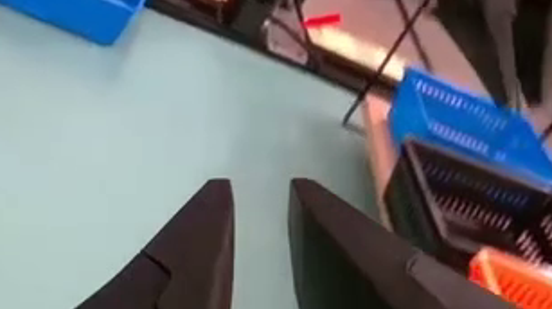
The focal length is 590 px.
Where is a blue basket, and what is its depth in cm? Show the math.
Pixel: (419, 123)
Endpoints: (393, 102), (547, 153)
Size in the image = √((547 − 393)² + (153 − 102)²) = 162 px
Actual size ≈ 15.2 cm
Depth = focal length × actual size / size in the image = 590 × 15.2 / 162 = 55.4 cm
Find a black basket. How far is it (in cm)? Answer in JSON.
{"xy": [462, 211], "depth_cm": 49.2}
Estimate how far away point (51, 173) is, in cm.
41.5
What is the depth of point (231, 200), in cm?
9.5
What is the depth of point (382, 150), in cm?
54.8
